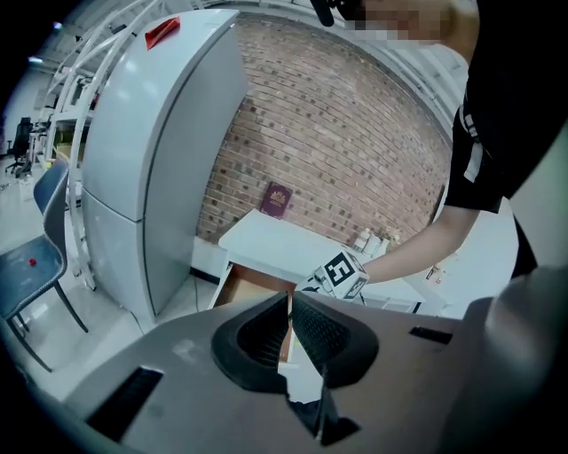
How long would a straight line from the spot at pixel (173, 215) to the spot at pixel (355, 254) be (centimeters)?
~115.5 cm
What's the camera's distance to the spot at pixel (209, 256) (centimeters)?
~97.4 cm
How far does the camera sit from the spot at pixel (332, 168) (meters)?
~0.880 m
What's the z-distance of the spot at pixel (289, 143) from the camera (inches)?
~31.9 in
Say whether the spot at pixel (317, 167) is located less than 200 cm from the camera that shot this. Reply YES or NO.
YES
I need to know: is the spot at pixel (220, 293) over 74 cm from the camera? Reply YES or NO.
NO
